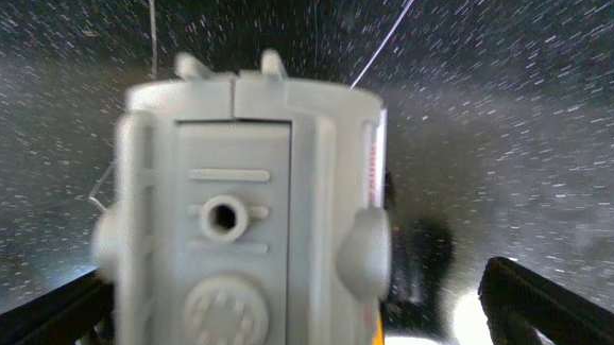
- Camera-to-point at (577,90) range in cm? A rough figure will do.
- about 11 centimetres
- What's the camera depth reading for the point at (145,19) in cm? A rough figure will do.
- about 12 centimetres
- Could you check which is nearer to the camera, the point at (403,260) or the point at (260,101)?
- the point at (260,101)
- I want to know how far the point at (2,70) is from the camera. Report lengths in cm. A rough figure will do.
- about 13 centimetres
- Which is farther from the spot the photo was taken from, the point at (583,132) or the point at (167,92)?
- the point at (583,132)
- Find the distance between the point at (2,70) and the point at (167,92). Report lengths in cm. A rough figure will do.
- about 11 centimetres
- So how far is the point at (583,132) from the point at (403,260) in cm? A rough figure will do.
- about 7 centimetres
- What's the distance between the point at (577,90) and the point at (145,19) in cm? A rough figure will do.
- about 15 centimetres
